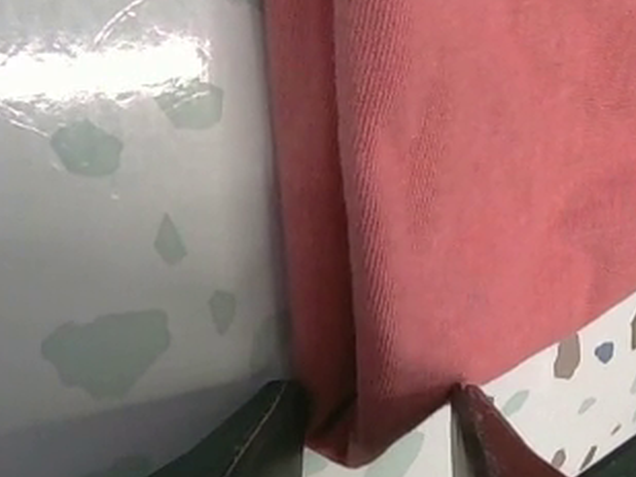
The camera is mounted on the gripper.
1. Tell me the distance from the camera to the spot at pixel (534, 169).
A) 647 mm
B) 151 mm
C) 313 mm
B)
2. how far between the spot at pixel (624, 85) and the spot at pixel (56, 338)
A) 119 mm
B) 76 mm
A)
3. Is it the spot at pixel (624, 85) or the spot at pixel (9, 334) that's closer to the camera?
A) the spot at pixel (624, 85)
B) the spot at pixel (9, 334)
B)
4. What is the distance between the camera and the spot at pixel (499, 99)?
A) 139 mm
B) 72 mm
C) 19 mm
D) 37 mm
A)
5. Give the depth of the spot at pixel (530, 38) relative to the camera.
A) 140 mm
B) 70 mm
A)
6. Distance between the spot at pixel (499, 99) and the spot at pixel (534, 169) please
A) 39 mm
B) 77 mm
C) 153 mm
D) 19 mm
D)
